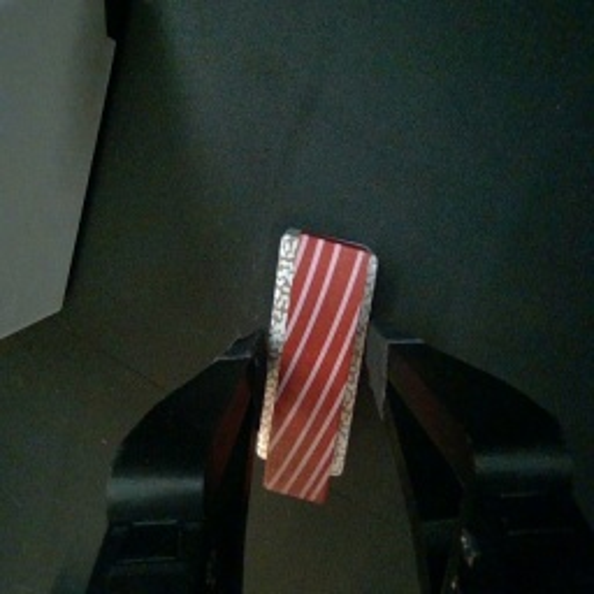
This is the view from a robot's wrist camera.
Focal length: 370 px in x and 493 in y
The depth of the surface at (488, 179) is 0.148 m.
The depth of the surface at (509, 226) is 0.149 m.
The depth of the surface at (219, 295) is 0.167 m.
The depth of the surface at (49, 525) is 0.196 m.
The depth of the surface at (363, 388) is 0.166 m.
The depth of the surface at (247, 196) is 0.159 m.
